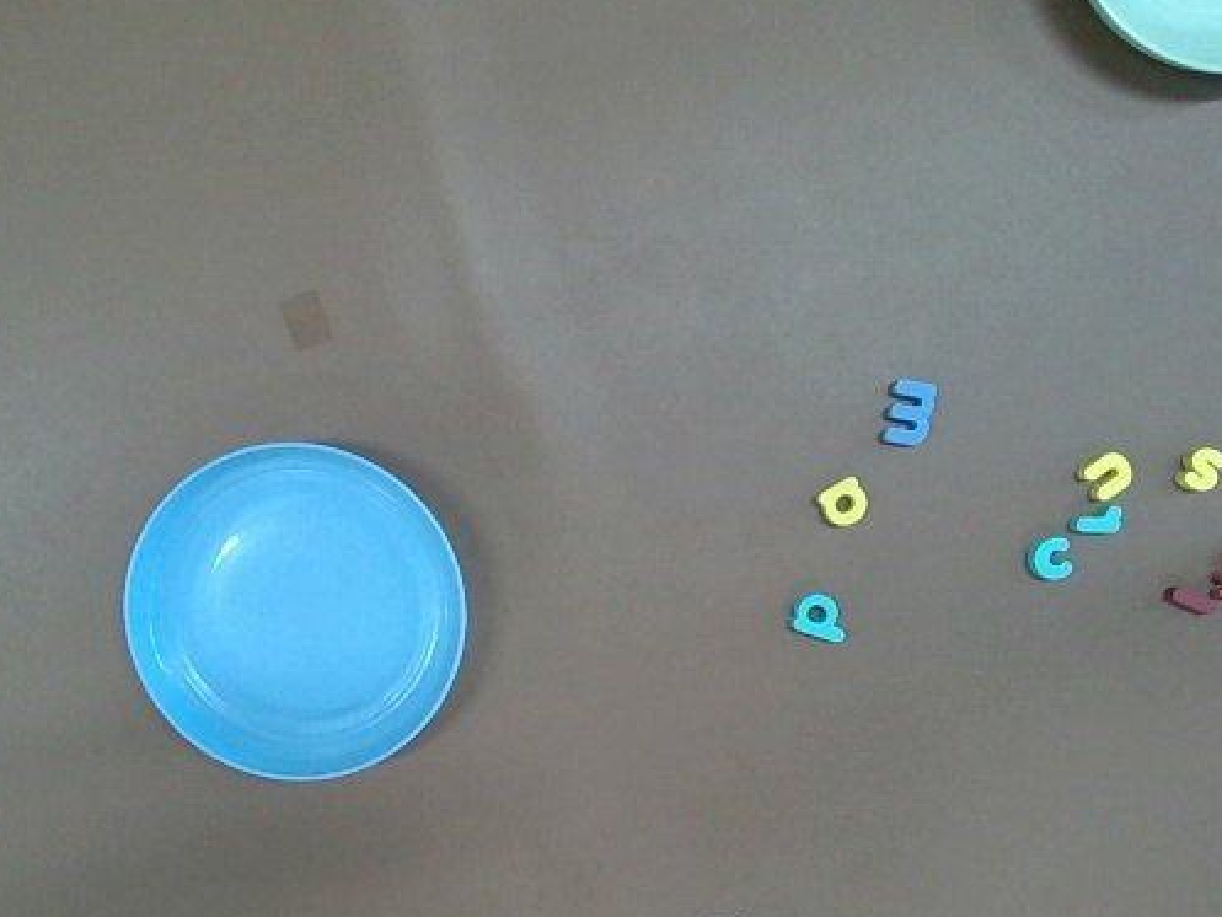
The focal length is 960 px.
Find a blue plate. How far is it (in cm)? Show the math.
Pixel: (296, 608)
Edges: (126, 610), (465, 610)
Apparent size = 465 - 126 = 339 px
True size: about 19.6 cm
Depth = focal length * true size / apparent size = 960 * 19.6 / 339 = 55.5 cm
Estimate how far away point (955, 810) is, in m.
0.58
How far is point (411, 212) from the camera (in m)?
0.54
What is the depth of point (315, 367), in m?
0.55
